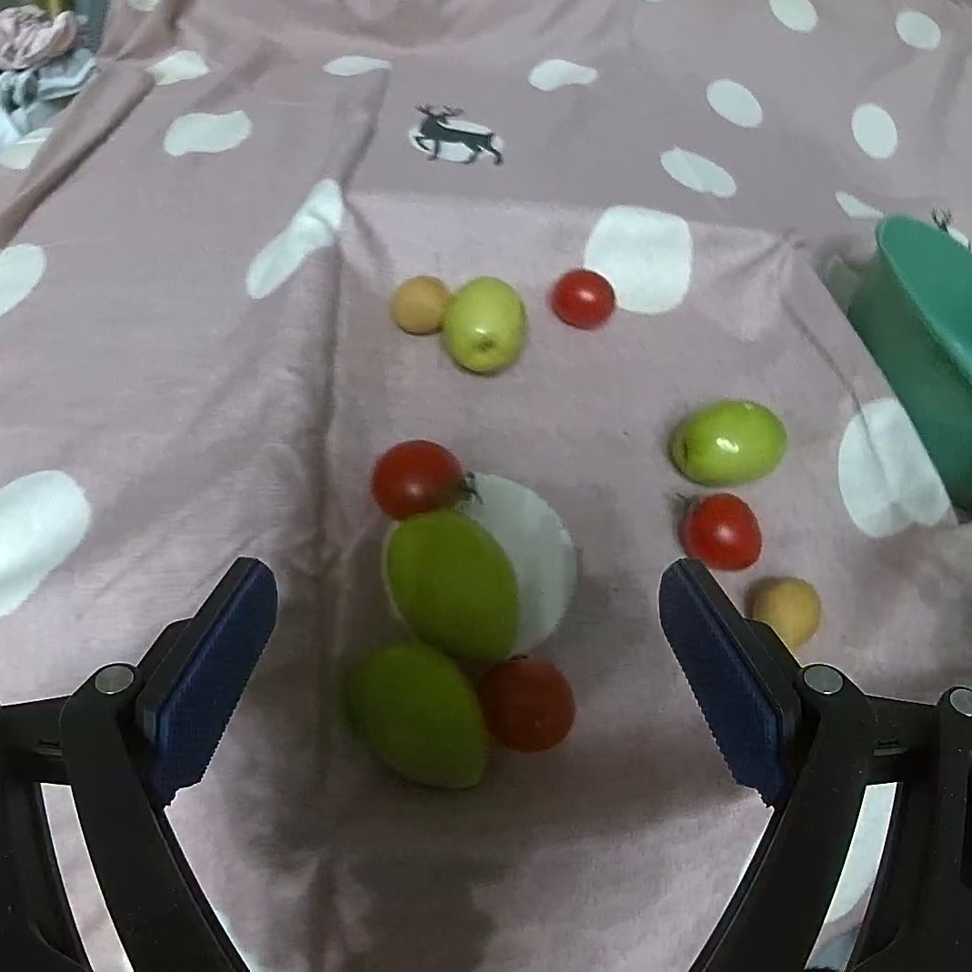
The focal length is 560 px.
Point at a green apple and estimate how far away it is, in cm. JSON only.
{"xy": [482, 321], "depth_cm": 22.4}
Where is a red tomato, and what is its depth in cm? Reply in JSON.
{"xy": [527, 703], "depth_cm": 14.0}
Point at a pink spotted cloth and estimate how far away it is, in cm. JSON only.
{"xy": [128, 362], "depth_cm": 21.9}
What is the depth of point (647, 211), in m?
0.29
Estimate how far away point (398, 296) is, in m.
0.24
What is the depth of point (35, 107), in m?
0.41
